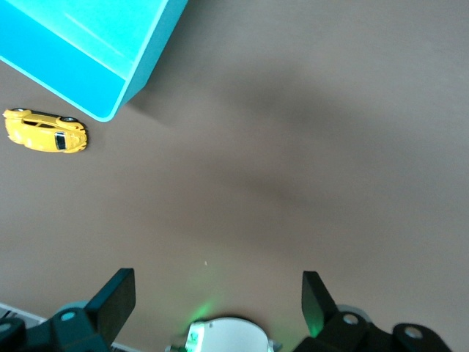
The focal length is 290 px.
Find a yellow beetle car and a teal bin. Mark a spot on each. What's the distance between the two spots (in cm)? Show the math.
Yellow beetle car: at (45, 131), depth: about 36.3 cm
Teal bin: at (88, 44), depth: about 33.4 cm
Offset across the image: about 12.1 cm
Depth offset = 36.3 - 33.4 = 2.9 cm
Total distance = sqrt(offset across the image^2 + depth offset^2) = sqrt(12.1^2 + 2.9^2) = 12.4 cm
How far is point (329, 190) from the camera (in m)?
0.40
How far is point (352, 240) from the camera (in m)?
0.44
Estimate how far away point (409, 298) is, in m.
0.49
